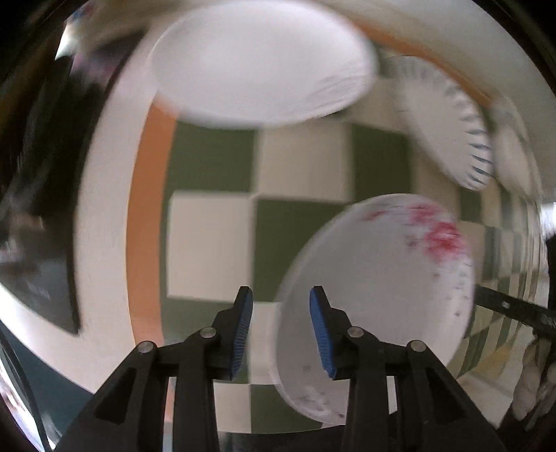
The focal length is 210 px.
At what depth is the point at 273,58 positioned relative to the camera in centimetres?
16.9

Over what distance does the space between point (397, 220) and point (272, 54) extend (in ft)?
0.697

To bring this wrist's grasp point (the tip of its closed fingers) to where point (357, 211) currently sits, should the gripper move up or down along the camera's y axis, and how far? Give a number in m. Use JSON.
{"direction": "up", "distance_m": 0.051}

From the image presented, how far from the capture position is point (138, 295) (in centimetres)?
15.1

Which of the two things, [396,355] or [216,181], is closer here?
[396,355]

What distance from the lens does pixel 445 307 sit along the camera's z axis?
5.46 inches

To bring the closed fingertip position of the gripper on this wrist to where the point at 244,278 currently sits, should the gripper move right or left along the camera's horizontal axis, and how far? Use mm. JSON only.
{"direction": "left", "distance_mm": 27}

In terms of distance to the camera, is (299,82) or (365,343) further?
(299,82)

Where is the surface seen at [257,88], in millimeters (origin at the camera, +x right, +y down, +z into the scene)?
(-21, -140, 167)

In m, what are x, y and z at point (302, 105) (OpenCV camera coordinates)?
(0.019, -0.112, 0.158)

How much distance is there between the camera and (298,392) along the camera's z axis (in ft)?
0.396

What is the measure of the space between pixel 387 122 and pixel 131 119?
0.266 metres

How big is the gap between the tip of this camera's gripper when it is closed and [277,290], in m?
0.037

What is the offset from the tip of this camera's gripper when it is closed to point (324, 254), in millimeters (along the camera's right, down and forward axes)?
(32, -22, 16)

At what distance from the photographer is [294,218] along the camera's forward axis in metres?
0.169

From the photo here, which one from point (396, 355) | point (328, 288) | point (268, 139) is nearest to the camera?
point (396, 355)

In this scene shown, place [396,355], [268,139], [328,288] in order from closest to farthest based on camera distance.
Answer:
[396,355]
[328,288]
[268,139]

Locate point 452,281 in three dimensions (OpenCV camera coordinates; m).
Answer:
(0.152, 0.040, 0.137)

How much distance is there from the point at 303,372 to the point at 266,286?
2.91 inches

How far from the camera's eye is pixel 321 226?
0.563ft

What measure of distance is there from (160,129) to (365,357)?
0.219 meters

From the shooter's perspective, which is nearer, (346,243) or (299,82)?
(346,243)

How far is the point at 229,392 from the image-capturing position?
0.521 ft

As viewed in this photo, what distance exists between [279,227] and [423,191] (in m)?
0.160

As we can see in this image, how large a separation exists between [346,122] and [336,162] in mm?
47

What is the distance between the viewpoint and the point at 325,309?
0.092m

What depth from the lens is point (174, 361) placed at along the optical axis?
0.062 meters
